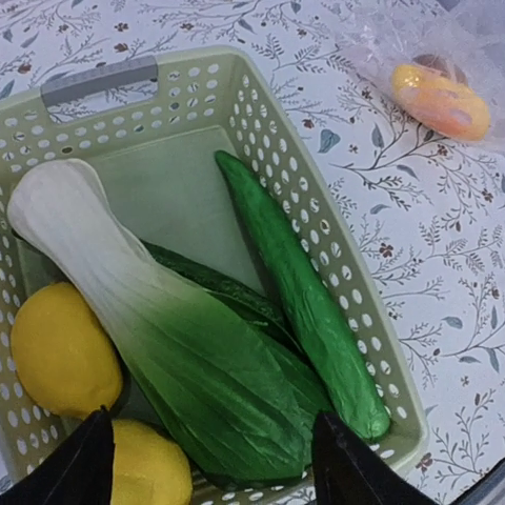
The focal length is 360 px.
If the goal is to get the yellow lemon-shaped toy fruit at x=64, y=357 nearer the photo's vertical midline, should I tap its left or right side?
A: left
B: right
A
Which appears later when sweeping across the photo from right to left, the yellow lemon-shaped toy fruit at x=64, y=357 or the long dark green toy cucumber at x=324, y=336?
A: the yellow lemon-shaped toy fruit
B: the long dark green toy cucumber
A
